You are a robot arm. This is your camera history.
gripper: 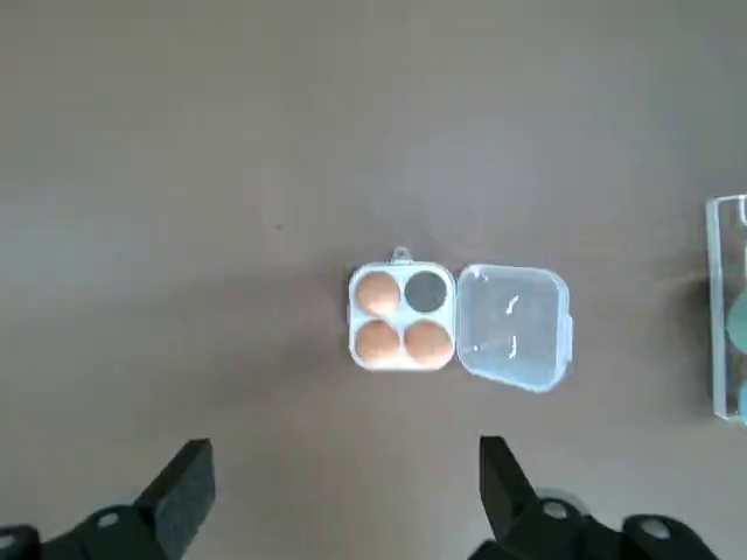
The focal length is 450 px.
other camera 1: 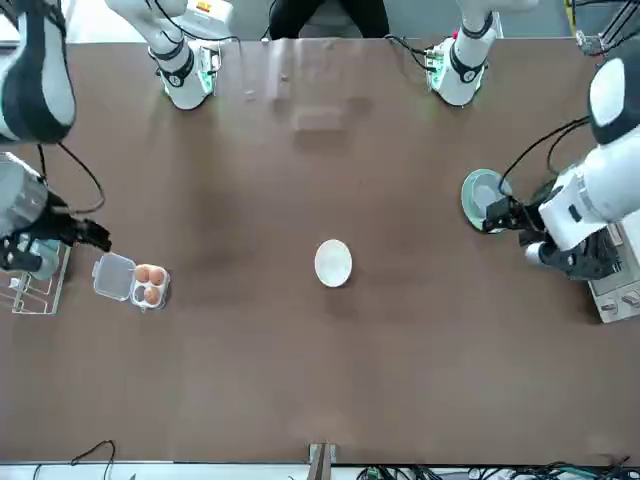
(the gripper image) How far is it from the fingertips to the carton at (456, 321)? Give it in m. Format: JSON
{"answer_m": 0.291}
